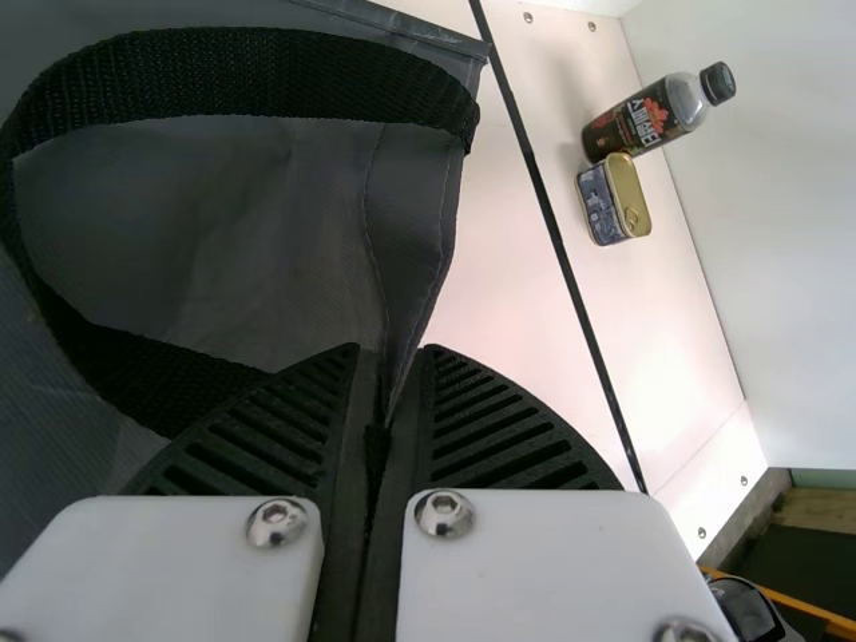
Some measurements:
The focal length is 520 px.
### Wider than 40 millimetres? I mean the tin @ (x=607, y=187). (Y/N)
Y

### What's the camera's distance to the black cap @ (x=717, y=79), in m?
0.509 metres from the camera.

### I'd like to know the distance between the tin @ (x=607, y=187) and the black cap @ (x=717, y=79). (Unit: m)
roughly 0.143 metres

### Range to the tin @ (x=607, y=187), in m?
0.582 metres or so.

